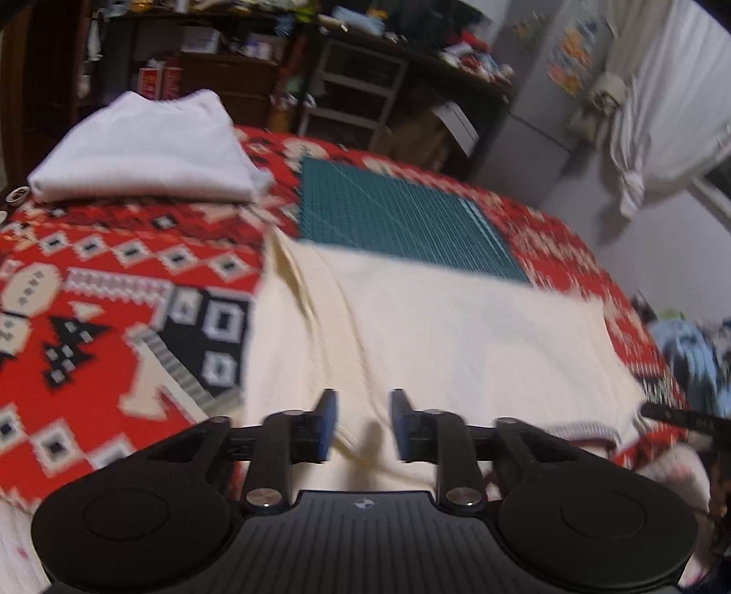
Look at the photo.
The distance from the camera to the cream sweater at (448, 329) is 27 cm.
Of the point at (407, 156) and the point at (241, 110), the camera is farther from the point at (407, 156).
The depth at the point at (126, 190) is 25 cm.
